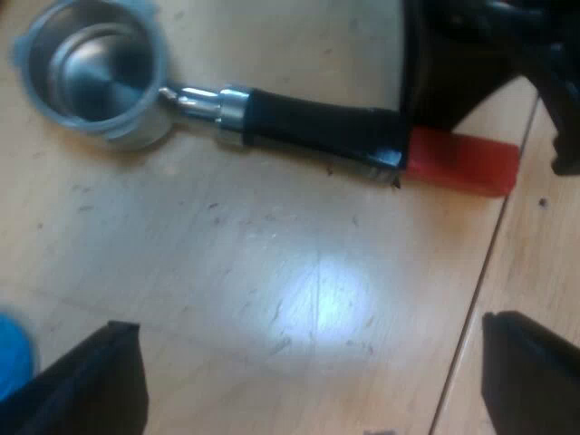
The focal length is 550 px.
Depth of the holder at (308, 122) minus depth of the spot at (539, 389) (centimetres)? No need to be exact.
14 centimetres

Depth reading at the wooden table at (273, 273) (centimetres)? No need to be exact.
25 centimetres

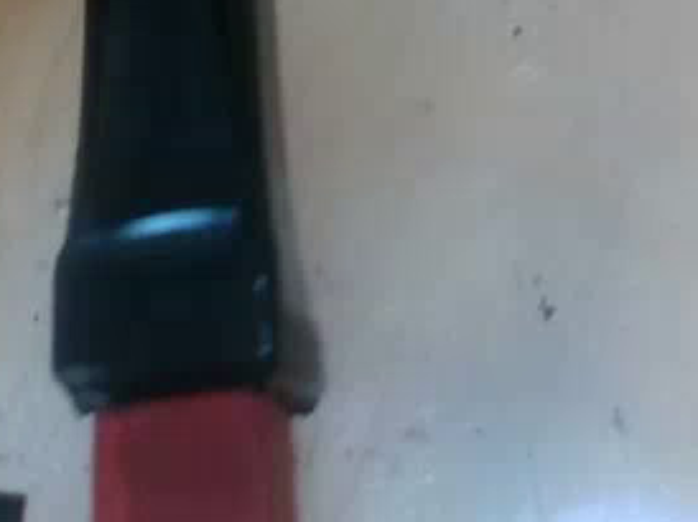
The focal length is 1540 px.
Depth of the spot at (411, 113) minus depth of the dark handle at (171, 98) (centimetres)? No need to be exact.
15 centimetres

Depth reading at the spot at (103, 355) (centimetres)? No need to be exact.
16 centimetres

